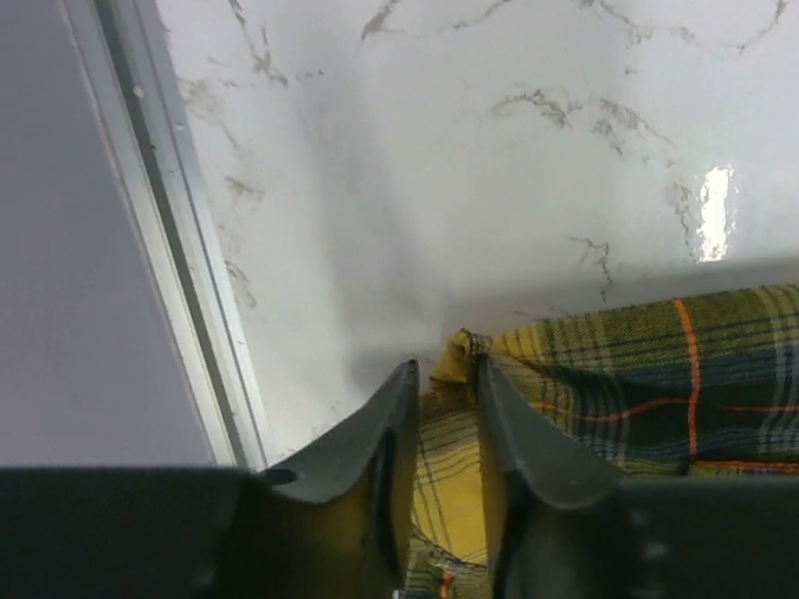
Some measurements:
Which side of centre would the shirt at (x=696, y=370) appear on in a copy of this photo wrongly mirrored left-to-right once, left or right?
left

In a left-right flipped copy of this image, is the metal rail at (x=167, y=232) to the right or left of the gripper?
right

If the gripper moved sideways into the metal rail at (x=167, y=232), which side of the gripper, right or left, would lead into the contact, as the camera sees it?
left

